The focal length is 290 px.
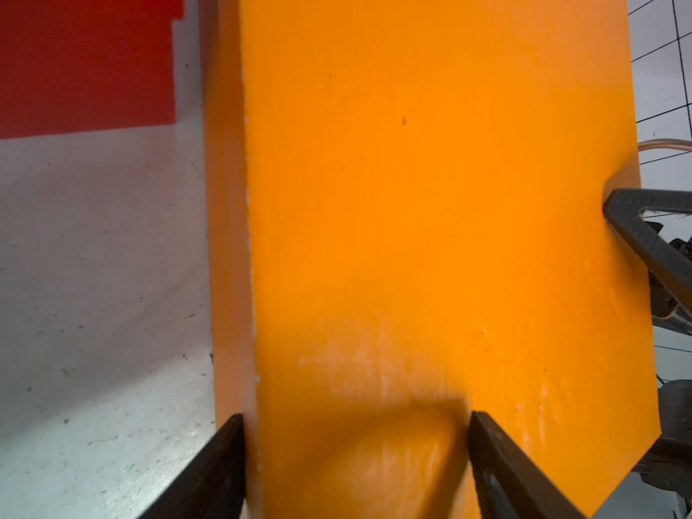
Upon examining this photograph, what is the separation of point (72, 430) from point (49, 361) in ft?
0.099

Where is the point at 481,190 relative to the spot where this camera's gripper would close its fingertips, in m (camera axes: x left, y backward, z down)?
(-0.044, -0.001, -0.072)

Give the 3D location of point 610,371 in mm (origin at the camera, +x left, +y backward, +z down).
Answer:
(-129, -141, 51)

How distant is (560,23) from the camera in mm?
131

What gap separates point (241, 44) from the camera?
60 millimetres

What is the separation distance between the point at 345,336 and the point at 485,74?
96mm

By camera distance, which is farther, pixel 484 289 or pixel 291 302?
pixel 484 289

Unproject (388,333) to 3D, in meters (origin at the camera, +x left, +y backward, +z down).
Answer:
(-0.011, -0.075, 0.018)

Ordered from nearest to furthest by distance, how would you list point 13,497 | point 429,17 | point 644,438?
point 429,17 < point 13,497 < point 644,438

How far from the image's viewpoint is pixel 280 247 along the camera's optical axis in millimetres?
62

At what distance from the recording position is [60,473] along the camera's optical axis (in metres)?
0.124

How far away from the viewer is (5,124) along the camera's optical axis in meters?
0.111

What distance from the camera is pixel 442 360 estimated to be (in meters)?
0.084

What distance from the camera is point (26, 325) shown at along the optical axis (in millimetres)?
121

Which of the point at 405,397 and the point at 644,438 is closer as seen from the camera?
the point at 405,397

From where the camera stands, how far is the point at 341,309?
0.069 meters

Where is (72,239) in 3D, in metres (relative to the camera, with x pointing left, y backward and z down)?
(0.122, -0.130, -0.008)

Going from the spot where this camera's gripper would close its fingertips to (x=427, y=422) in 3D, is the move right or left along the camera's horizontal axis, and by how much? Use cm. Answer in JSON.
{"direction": "right", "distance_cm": 2.2}

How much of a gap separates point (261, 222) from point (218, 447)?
56 millimetres

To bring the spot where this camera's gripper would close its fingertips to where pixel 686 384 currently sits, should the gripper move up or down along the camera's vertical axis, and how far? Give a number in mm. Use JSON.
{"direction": "down", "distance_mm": 63}

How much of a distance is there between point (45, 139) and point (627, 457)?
309mm

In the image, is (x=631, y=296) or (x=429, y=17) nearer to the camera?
(x=429, y=17)

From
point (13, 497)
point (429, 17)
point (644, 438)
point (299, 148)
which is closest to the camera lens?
point (299, 148)

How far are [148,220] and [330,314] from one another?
0.125 meters

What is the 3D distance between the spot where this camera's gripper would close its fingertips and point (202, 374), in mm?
96

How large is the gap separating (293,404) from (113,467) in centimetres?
13.1

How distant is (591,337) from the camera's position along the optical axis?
13.3 cm
